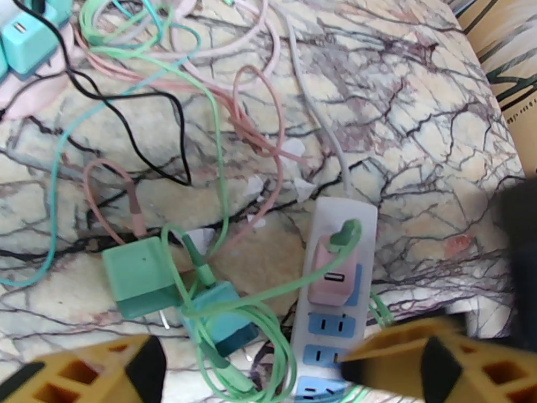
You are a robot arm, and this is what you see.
Which direction, right or left, would you tug the loose green adapter at x=142, y=278 to get it farther from the middle of the image?
left
A tool is carried from the loose green adapter at x=142, y=278 straight over to the teal adapter at x=226, y=318. Does it head right or left in the picture?
right
